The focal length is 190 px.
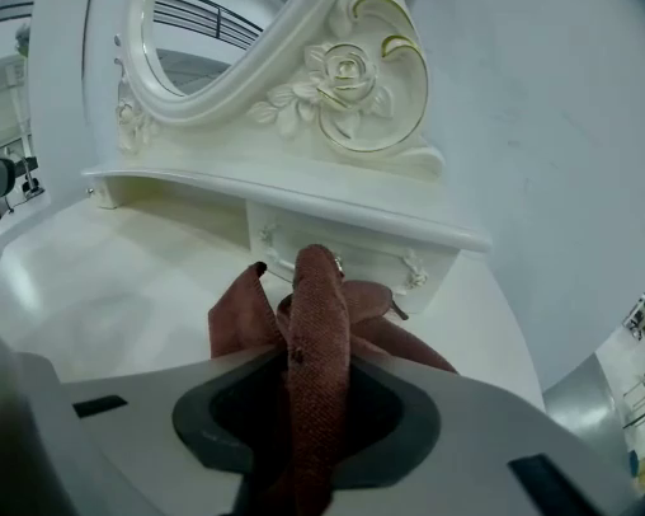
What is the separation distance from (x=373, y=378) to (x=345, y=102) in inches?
7.48

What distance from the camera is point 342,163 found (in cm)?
16.5

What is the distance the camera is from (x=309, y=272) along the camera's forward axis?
97 mm

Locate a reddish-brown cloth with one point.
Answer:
[311,332]

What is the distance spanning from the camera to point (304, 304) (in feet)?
0.291

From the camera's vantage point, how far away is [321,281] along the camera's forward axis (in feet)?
0.311

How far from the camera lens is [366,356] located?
85mm

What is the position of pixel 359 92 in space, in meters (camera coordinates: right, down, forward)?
(0.033, -0.136, 0.126)

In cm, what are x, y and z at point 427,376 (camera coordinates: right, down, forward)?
(4.4, 4.9, 6.8)

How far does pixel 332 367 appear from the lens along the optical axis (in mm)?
76

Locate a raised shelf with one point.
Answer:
(278, 198)

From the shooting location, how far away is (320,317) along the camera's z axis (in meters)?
0.086

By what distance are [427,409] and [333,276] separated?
69mm

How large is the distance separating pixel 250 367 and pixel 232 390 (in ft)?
0.046

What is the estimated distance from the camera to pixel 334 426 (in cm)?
6.5

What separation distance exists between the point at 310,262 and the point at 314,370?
5.1 cm
